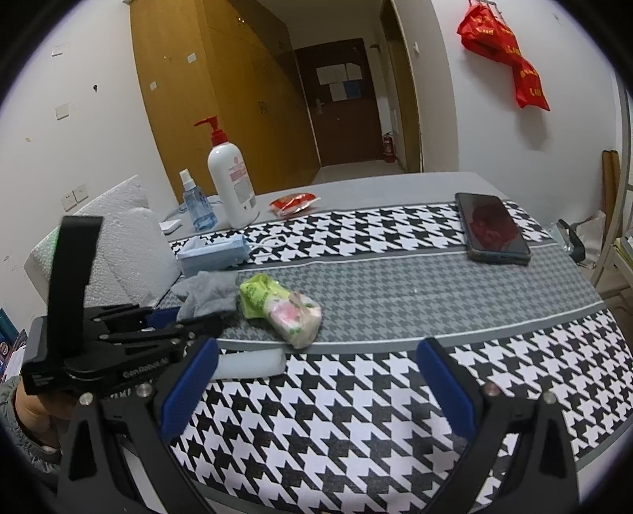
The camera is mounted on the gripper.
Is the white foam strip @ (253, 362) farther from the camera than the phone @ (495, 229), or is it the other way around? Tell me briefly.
It would be the phone.
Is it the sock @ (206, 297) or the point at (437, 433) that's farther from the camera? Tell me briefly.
The more distant is the sock @ (206, 297).
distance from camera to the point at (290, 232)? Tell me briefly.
Depth: 34.3 cm.
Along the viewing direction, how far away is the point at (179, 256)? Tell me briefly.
I'd estimate 26.4 cm.
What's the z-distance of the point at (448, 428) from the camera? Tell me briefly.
Estimated at 10.5 cm.
